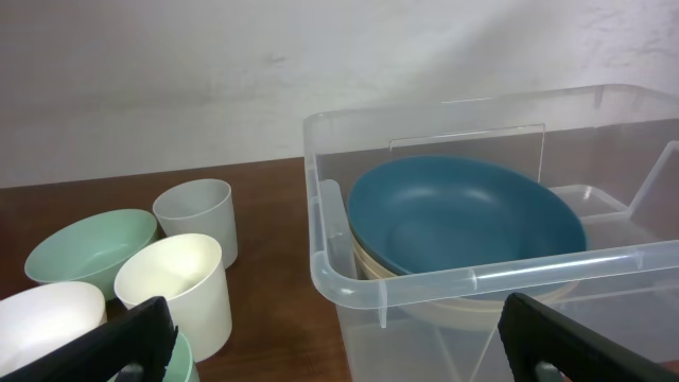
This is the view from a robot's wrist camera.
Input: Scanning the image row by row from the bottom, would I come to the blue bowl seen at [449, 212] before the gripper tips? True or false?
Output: False.
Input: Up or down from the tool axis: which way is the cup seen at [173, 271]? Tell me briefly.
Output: Move the gripper down.
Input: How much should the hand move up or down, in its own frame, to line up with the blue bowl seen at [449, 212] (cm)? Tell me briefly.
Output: It's 11.3 centimeters down.
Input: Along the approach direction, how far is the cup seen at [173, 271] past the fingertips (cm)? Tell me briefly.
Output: Roughly 16.2 centimeters.
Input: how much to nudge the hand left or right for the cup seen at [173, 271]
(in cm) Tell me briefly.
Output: Probably 14.3 centimeters left.
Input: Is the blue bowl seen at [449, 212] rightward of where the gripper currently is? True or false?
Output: true
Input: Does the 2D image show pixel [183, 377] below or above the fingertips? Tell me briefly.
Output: Pixel [183, 377] appears below the fingertips in the 2D image.
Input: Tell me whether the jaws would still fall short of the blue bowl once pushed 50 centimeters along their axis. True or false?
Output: false
